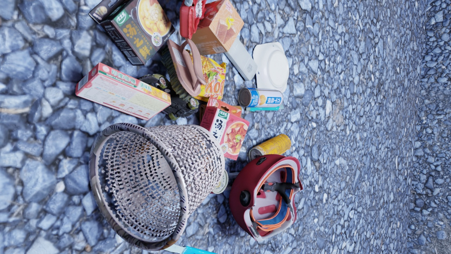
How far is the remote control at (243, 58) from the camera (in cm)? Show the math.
Edges: (231, 45), (254, 76)
True size across the line of sight ≈ 10.3 cm
Size in pixels = √((254 − 231)² + (76 − 45)²) = 39 px
Focal length ≈ 320 px
Distance from the camera = focal length × true size / size in pixels = 320 × 10.3 / 39 = 84.5 cm
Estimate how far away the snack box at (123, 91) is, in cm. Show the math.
Edges: (83, 77), (167, 107)
True size across the line of sight ≈ 16.7 cm
Size in pixels = √((167 − 83)² + (107 − 77)²) = 89 px
Distance from the camera = focal length × true size / size in pixels = 320 × 16.7 / 89 = 60.0 cm
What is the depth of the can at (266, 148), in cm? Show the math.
Edges: (248, 159), (290, 139)
True size across the line of sight ≈ 13.8 cm
Size in pixels = √((290 − 248)² + (159 − 139)²) = 47 px
Distance from the camera = focal length × true size / size in pixels = 320 × 13.8 / 47 = 94.0 cm
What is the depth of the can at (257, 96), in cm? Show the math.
Edges: (237, 97), (282, 97)
True size across the line of sight ≈ 12.8 cm
Size in pixels = 282 − 237 = 45 px
Distance from the camera = focal length × true size / size in pixels = 320 × 12.8 / 45 = 91.0 cm
